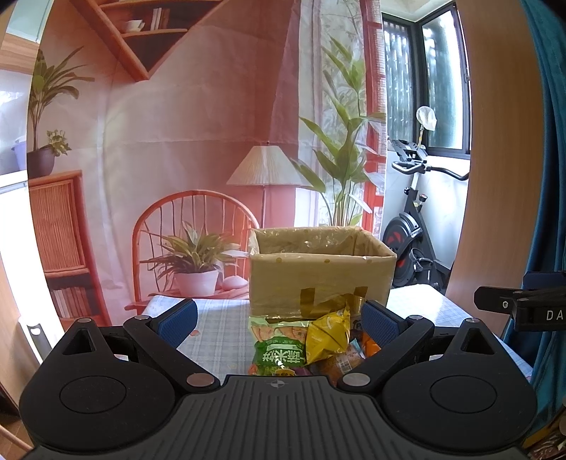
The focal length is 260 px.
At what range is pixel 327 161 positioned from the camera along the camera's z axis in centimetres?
83.6

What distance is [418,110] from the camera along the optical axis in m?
1.67

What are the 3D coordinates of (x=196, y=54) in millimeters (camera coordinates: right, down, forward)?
(-228, -518, 581)

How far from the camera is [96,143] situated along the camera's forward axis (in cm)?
55.8

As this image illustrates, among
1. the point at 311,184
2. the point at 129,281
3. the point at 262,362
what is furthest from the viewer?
the point at 311,184

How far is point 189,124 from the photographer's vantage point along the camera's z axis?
646 mm

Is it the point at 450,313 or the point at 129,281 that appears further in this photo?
the point at 129,281

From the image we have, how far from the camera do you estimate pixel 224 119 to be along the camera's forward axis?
0.68 meters

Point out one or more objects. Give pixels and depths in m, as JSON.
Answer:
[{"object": "crumpled yellow foil bag", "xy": [327, 334], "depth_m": 0.422}, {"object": "open brown cardboard box", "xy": [319, 279], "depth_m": 0.496}]

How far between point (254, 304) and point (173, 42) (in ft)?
2.36

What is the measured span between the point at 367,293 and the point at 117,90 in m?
0.81

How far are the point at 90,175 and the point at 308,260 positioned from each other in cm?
61.1

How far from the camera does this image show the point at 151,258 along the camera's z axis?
2.344 feet

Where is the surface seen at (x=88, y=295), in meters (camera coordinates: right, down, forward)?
(-0.582, 0.173, 0.647)

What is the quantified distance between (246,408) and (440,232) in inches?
73.54

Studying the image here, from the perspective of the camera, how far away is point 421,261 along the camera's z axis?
1.17 meters

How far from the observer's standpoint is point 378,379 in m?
0.06

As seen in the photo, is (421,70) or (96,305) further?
(421,70)
